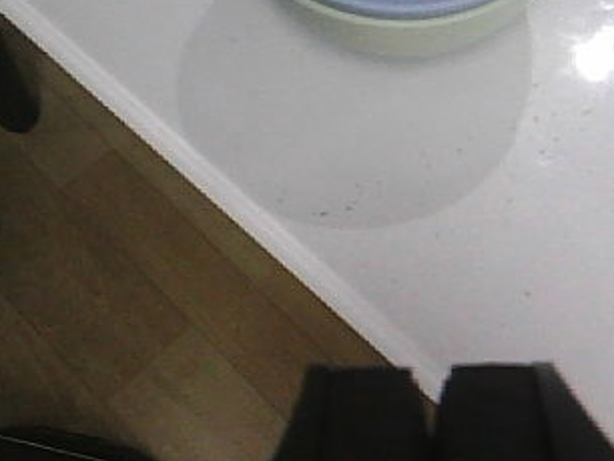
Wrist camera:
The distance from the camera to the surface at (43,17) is 16.4 inches.
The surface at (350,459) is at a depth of 3.7 inches.
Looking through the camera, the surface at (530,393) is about 4.1 inches away.
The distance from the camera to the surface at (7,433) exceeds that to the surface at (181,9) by 24.8 inches.
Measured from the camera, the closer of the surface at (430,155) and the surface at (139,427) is the surface at (430,155).
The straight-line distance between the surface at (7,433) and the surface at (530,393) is 39.7 inches.
